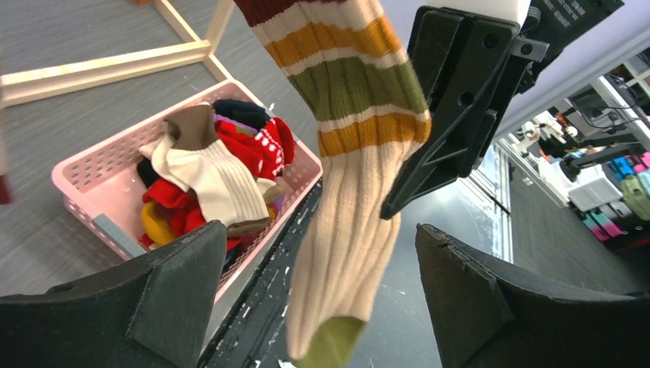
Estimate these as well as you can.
- If the gripper stays put, does the striped sock seen at <373, 134> need to shift left to align with it? Write 1 for yes and 0 for no.
- 1
- From the camera's point of view, does the striped sock seen at <373, 134> need to move closer or farther to get to the pink basket seen at <96, 178>?
- farther
- Given that the pink basket seen at <96, 178> won't move, must the striped sock seen at <373, 134> go left or right to reach it?
- left
